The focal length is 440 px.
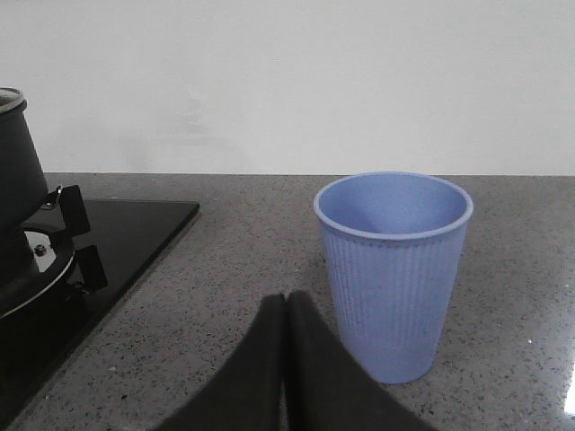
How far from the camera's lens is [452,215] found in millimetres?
242

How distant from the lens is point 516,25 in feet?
1.481

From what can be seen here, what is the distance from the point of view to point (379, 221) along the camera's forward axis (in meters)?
0.283

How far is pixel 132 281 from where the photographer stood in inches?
14.65

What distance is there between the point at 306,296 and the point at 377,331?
0.147 meters

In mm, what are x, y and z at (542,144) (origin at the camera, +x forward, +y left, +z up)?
(499, -288, 68)

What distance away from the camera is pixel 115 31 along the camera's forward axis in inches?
20.85

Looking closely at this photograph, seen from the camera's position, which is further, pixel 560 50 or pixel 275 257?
pixel 560 50

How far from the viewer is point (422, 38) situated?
0.473m

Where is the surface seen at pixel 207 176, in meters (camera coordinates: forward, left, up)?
(0.580, 0.102, 0.038)

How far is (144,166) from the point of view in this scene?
1.981 ft

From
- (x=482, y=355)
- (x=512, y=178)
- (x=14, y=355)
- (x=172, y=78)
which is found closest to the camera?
(x=482, y=355)

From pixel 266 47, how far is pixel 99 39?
0.674 ft

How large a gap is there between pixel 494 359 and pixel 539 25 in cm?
35.1

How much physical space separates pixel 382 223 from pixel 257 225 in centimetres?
19.4

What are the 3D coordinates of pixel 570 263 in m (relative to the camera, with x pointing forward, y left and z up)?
(0.357, -0.229, -0.047)

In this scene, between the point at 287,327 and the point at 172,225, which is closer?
the point at 287,327

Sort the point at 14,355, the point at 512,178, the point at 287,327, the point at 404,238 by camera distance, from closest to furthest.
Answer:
1. the point at 287,327
2. the point at 404,238
3. the point at 14,355
4. the point at 512,178

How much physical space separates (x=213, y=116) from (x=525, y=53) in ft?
1.159

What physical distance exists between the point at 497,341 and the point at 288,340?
9.56 inches

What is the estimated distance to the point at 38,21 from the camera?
0.540m

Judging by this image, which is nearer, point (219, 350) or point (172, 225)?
point (219, 350)

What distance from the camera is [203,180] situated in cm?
57.1
